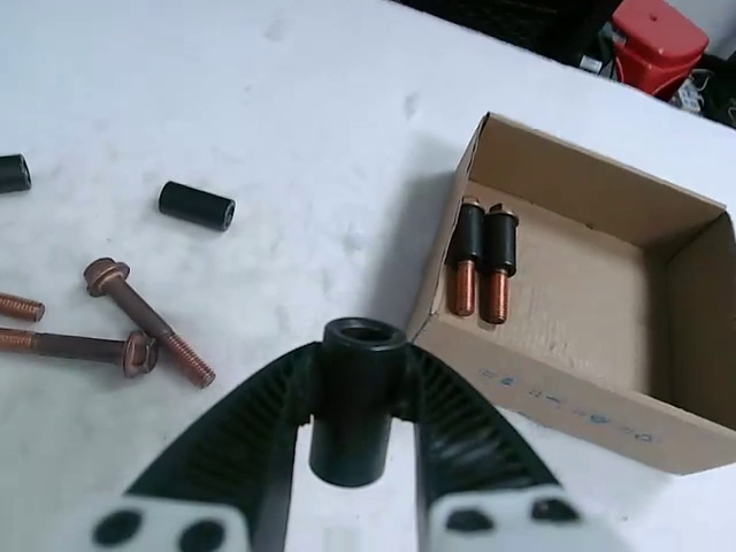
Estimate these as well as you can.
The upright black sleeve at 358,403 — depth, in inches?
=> The camera is 4.6in from the upright black sleeve at 358,403.
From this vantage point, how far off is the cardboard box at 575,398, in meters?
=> I'd say 0.225m.
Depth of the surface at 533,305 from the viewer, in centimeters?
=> Close to 28.5cm.
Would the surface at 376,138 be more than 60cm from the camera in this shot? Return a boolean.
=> False
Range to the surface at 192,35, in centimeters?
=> About 34.6cm from the camera.
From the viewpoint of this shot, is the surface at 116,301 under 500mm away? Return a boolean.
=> True
